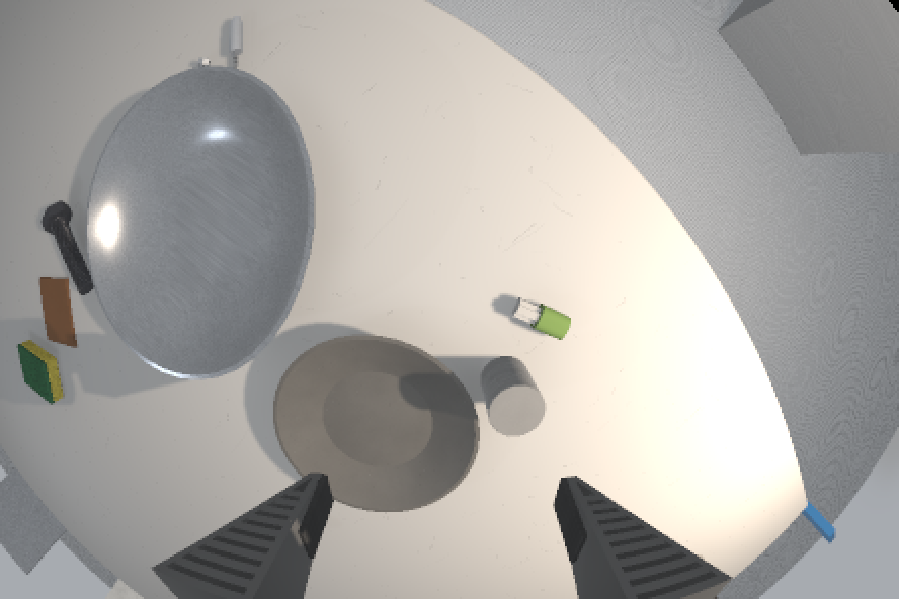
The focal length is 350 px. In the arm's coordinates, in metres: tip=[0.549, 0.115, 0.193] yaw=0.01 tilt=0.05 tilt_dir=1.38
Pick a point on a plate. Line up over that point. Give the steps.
Plate: at (377, 421)
Where the gripper would land: (443, 372)
Gap right in the image ≈ -0.047 m
Gap up in the image ≈ -0.049 m
Image right, in the arm's axes = (cos(yaw), sin(yaw)) = (cos(0.01), sin(0.01)) = (1.000, 0.010)
Image up, in the arm's axes = (-sin(yaw), cos(yaw)) = (-0.010, 1.000)
Move = gap right · image right + gap up · image up = -0.047 · (1.000, 0.010) + (-0.049) · (-0.010, 1.000) = (-0.047, -0.049) m
New position = tip + move = (0.549, 0.115) + (-0.047, -0.049) = (0.502, 0.066) m
Length of the move = √((-0.047)² + (-0.049)²) = 0.068 m
Lined up before moving (within 0.02 m)? 0.068 ≥ 0.02, so no
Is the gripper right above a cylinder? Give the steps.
Cylinder: at (511, 397)
Where the gripper would land: (443, 372)
Gap right in the image ≈ 0.038 m
Gap up in the image ≈ -0.005 m
Image right, in the arm's axes = (cos(yaw), sin(yaw)) = (cos(0.01), sin(0.01)) = (1.000, 0.010)
Image up, in the arm's axes = (-sin(yaw), cos(yaw)) = (-0.010, 1.000)
Move = gap right · image right + gap up · image up = 0.038 · (1.000, 0.010) + (-0.005) · (-0.010, 1.000) = (0.038, -0.005) m
New position = tip + move = (0.549, 0.115) + (0.038, -0.005) = (0.587, 0.110) m
Length of the move = √(0.038² + (-0.005)²) = 0.038 m
Lined up (within 0.02 m)? 0.038 ≥ 0.02, so no
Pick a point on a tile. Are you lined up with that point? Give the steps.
Tile: at (57, 310)
Where the gripper would land: (443, 372)
Gap right in the image ≈ -0.424 m
Gap up in the image ≈ 0.046 m
Image right, in the arm's axes = (cos(yaw), sin(yaw)) = (cos(0.01), sin(0.01)) = (1.000, 0.010)
Image up, in the arm's axes = (-sin(yaw), cos(yaw)) = (-0.010, 1.000)
Move = gap right · image right + gap up · image up = -0.424 · (1.000, 0.010) + 0.046 · (-0.010, 1.000) = (-0.424, 0.042) m
New position = tip + move = (0.549, 0.115) + (-0.424, 0.042) = (0.125, 0.157) m
Length of the move = √((-0.424)² + 0.042²) = 0.426 m
Lined up (within 0.02 m)? 0.426 ≥ 0.02, so no
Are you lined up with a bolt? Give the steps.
Bolt: at (67, 243)
Where the gripper would land: (443, 372)
Gap right in the image ≈ -0.348 m
Gap up in the image ≈ 0.111 m
Image right, in the arm's axes = (cos(yaw), sin(yaw)) = (cos(0.01), sin(0.01)) = (1.000, 0.010)
Image up, in the arm's axes = (-sin(yaw), cos(yaw)) = (-0.010, 1.000)
Move = gap right · image right + gap up · image up = -0.348 · (1.000, 0.010) + 0.111 · (-0.010, 1.000) = (-0.349, 0.108) m
New position = tip + move = (0.549, 0.115) + (-0.349, 0.108) = (0.200, 0.223) m
Length of the move = √((-0.349)² + 0.108²) = 0.365 m
Lined up (within 0.02 m)? 0.365 ≥ 0.02, so no
